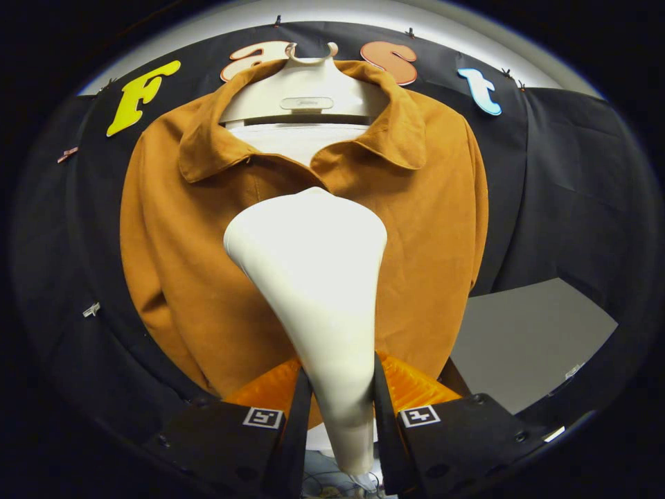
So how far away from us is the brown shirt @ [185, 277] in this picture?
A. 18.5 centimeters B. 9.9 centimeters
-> A. 18.5 centimeters
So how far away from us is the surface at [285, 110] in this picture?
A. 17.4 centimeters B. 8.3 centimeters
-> A. 17.4 centimeters
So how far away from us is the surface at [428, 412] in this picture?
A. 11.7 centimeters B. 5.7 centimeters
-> B. 5.7 centimeters
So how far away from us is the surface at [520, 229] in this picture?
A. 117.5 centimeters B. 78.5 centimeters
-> B. 78.5 centimeters
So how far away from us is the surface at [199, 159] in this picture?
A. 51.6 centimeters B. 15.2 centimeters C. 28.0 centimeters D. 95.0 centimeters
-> B. 15.2 centimeters
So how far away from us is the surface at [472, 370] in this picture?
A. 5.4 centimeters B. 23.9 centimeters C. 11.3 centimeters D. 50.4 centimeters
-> B. 23.9 centimeters
